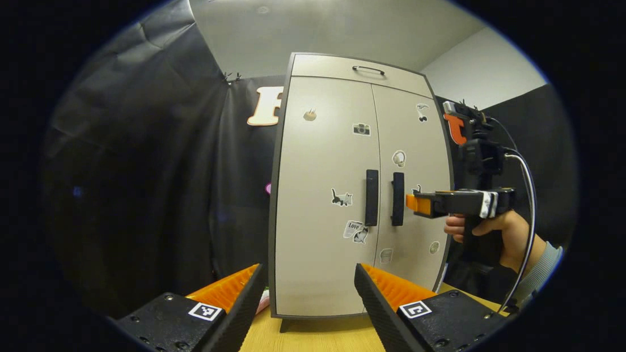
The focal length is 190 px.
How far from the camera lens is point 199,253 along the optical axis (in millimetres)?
644

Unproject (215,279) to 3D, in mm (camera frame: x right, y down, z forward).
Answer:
(-522, 619, 711)

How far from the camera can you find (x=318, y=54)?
1.567ft

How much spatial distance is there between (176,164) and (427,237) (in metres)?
0.883

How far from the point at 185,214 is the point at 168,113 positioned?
0.457 metres

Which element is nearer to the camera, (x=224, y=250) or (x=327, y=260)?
(x=327, y=260)

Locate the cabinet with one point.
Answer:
[359,189]

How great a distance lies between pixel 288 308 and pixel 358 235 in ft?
0.958

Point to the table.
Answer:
(314,348)

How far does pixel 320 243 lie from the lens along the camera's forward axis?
382 millimetres

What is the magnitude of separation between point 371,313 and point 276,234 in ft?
1.057

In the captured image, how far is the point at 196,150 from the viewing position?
671mm

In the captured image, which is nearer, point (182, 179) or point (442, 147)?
point (442, 147)

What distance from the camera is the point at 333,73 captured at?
46.0 centimetres

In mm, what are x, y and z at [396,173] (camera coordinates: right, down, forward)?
(197, -10, 399)

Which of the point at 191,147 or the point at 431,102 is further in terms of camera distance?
the point at 191,147

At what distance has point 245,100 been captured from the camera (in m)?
0.864

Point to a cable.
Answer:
(532, 218)

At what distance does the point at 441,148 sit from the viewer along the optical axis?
443 mm

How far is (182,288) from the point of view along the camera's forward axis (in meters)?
0.468
